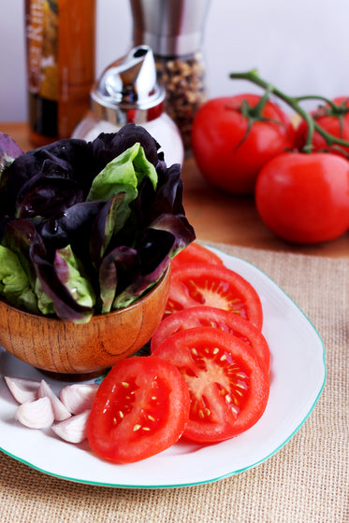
Measure the width of the jar lid at column 128, row 90 from the image. Answer in inches. Digits only.
Answer: 1.9
Measure the width of the whole red tomato at column 238, row 140 from the image. Answer in inches. Digits only.
Answer: 3.1
What is the true 3D distance from the tomato slice at column 212, row 321 to the whole red tomato at column 238, row 140? Answer in inches. Digits only.
Answer: 8.8
